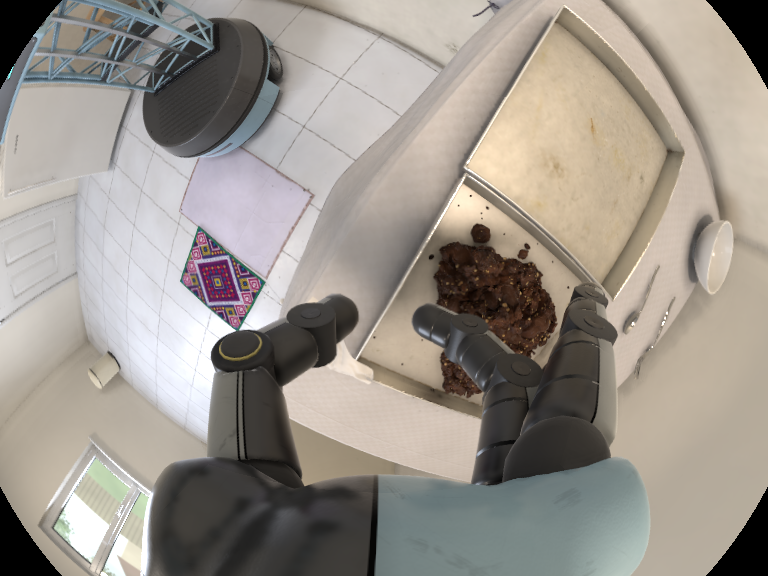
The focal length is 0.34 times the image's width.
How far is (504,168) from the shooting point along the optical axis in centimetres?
24.7

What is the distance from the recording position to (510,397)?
8.4cm

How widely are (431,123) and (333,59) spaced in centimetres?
93.1

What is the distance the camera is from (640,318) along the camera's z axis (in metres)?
0.314

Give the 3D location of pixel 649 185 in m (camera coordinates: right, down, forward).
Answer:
(0.398, -0.154, 0.222)

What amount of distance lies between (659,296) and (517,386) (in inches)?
20.06

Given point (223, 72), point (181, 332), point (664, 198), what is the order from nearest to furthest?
point (664, 198) → point (223, 72) → point (181, 332)

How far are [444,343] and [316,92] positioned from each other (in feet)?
3.583

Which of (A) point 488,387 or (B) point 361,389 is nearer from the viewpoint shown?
(A) point 488,387

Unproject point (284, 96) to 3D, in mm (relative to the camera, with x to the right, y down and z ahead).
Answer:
(-408, -786, 813)

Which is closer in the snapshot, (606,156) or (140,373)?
(606,156)

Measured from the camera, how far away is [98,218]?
1.035 meters

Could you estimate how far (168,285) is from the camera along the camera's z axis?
3.972 feet

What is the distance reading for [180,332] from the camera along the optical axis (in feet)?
4.437

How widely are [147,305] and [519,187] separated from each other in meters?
2.103

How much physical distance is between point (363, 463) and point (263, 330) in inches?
44.61

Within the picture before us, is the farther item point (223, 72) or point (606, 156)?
point (223, 72)

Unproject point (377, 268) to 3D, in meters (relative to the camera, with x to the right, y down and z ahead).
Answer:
(-0.008, -0.023, 0.307)

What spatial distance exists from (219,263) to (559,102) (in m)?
1.393

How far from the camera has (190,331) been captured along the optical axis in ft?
4.388

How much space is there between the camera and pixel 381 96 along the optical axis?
2.665ft

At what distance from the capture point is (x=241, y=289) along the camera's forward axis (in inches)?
46.47

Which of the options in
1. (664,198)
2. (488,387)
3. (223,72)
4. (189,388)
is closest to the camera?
(488,387)
